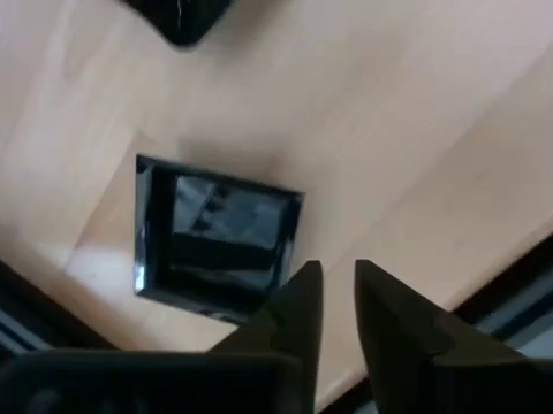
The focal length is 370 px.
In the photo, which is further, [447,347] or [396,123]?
[396,123]

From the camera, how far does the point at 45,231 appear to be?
177 millimetres

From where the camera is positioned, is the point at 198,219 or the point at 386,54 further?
the point at 198,219

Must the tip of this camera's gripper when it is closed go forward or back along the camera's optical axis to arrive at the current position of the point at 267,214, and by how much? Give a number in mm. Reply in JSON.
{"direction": "forward", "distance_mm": 34}

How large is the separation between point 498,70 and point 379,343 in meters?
0.10

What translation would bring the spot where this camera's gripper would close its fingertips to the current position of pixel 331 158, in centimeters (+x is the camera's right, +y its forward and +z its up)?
(0.5, 2.5, 3.8)

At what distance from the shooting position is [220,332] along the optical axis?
6.80 inches

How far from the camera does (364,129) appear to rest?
128 millimetres

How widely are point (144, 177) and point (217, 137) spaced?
3.2cm

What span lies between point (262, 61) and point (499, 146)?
0.278 ft

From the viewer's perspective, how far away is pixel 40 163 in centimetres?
16.5

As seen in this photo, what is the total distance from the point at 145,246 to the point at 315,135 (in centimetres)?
8.2

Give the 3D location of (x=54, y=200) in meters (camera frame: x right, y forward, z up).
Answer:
(-0.099, 0.170, 0.003)

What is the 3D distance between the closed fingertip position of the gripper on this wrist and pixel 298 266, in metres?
0.04

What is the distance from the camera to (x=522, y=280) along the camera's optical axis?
130mm

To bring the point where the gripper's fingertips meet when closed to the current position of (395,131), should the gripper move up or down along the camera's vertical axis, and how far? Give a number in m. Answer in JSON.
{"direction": "up", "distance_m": 0.046}

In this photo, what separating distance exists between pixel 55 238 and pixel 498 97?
19.1 centimetres

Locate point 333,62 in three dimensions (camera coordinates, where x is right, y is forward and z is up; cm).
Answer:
(1.9, 12.4, 4.8)

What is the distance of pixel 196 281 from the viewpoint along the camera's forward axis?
0.16 metres

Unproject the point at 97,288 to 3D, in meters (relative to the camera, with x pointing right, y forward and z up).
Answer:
(-0.086, 0.181, -0.039)

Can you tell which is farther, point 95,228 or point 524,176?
point 95,228

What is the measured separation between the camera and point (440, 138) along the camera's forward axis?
0.405 ft

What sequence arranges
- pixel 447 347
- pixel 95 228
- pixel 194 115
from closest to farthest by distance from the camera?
pixel 447 347 → pixel 194 115 → pixel 95 228

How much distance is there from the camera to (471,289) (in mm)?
138

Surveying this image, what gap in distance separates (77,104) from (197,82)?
2.07 inches

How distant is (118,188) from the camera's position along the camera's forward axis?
160 millimetres

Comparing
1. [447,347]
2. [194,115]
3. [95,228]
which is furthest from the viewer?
[95,228]
